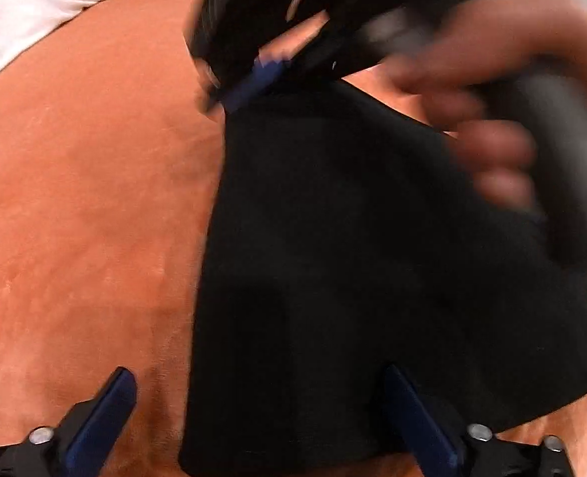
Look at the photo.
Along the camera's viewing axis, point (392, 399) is 0.101 m out.
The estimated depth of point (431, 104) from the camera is 0.092 m.
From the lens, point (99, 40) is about 0.387 m away.
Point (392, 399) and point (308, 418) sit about 0.033 m from each other.
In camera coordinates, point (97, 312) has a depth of 0.116 m.
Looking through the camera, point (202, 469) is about 0.085 m away.
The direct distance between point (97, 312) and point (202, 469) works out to 0.083 m.
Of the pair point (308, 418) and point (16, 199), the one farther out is point (16, 199).
